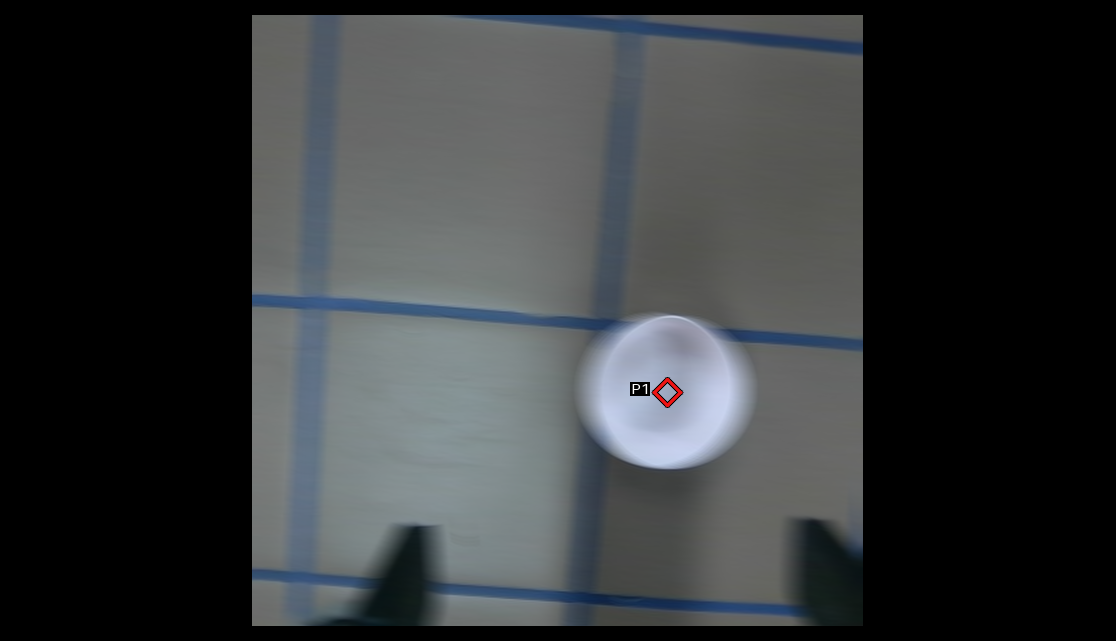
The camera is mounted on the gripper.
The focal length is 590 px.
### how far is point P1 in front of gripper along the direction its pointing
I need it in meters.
0.337 meters

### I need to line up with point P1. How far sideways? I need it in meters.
right by 0.073 meters

